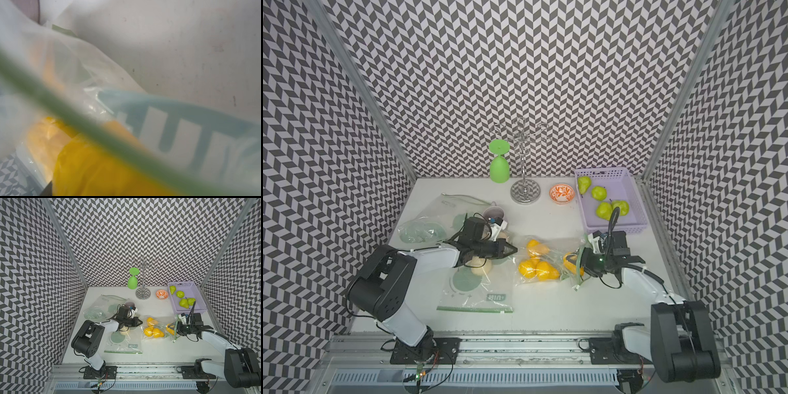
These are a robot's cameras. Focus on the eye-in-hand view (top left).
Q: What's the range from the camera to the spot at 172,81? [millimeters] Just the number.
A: 138
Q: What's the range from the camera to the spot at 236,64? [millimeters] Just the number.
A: 111
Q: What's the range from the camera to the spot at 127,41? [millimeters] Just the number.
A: 157
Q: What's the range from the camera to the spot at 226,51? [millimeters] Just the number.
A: 113
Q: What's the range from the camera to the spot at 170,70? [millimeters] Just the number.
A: 137
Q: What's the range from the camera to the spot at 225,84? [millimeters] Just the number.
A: 117
